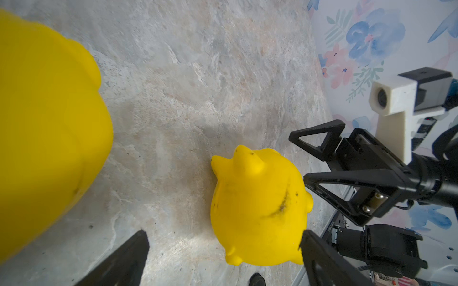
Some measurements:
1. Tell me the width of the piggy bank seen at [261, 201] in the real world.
10.1 cm.
